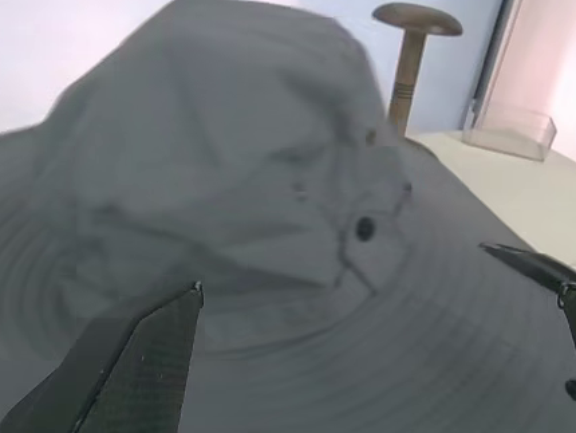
Q: Camera-to-surface at <386, 406> range? Measure in meters.
A: 0.158 meters.
Q: Length of the straight line joining the surface at <386, 406> and the surface at <56, 425>? Measure in meters.
A: 0.118 meters.
Q: I want to know how far the surface at <521, 160> is from the camera. Measure in meters.
A: 0.864 meters.
